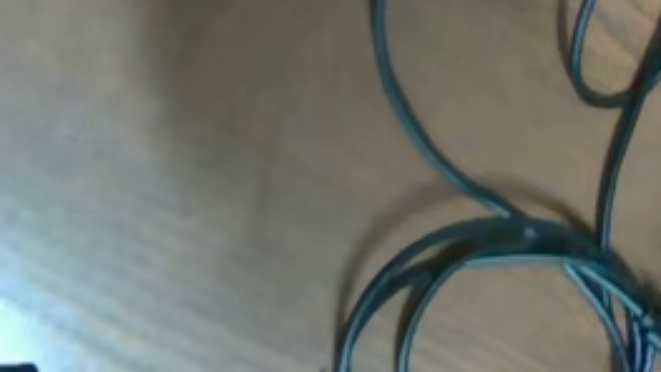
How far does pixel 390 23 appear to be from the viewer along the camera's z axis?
301mm

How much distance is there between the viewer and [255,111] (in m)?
0.290

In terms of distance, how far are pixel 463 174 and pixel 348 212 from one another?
47 mm

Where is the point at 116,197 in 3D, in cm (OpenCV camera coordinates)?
(-7.0, 0.3, 28.1)

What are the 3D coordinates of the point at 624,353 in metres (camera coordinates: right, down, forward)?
(0.115, 0.065, 0.317)

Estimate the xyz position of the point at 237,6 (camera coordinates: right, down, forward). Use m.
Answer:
(-0.032, -0.064, 0.287)

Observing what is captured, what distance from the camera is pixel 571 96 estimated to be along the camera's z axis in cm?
32.0

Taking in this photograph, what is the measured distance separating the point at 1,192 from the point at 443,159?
15.2cm

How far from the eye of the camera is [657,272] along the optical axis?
0.333 m

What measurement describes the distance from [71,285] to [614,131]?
212 mm

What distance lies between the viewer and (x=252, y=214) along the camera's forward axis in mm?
292

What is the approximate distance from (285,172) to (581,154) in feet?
0.395

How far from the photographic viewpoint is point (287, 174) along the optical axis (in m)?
0.294

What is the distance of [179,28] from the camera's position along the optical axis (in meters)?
0.283

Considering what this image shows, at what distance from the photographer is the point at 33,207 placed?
275 mm

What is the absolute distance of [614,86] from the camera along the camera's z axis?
12.77 inches

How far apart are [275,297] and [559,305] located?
0.371 ft

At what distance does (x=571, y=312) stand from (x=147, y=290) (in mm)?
162
